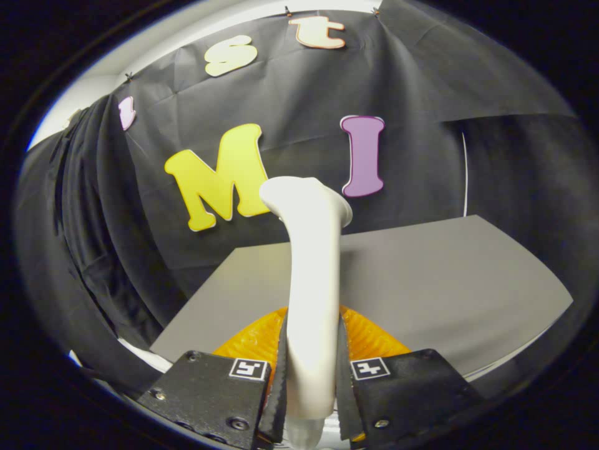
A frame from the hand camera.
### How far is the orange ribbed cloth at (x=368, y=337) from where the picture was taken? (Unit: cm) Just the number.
8.8

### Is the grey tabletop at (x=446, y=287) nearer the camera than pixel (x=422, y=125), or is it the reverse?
grey tabletop at (x=446, y=287)

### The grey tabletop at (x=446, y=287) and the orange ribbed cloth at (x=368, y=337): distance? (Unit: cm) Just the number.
13.5

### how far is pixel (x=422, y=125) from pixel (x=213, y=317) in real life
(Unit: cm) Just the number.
69.8

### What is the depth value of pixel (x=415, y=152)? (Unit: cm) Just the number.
48.3

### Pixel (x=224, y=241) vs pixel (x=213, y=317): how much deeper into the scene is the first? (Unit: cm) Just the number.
44.7

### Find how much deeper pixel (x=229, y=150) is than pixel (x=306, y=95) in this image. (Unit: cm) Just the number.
7.9

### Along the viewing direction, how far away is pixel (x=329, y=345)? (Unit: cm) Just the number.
9.3

